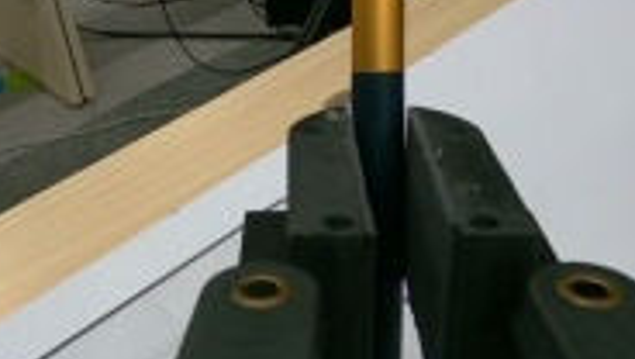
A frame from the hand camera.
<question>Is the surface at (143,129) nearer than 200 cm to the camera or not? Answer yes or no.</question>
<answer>yes</answer>
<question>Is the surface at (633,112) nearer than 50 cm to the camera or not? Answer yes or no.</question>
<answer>yes</answer>
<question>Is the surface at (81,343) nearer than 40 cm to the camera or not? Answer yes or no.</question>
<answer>yes</answer>
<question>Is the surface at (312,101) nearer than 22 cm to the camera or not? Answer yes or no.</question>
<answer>no</answer>
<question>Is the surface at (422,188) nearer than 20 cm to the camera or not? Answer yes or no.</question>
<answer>yes</answer>
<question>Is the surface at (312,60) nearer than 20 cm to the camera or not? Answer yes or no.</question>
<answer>no</answer>
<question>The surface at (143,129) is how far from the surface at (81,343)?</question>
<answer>158.6 cm</answer>
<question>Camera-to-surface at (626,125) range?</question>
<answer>39.5 cm</answer>
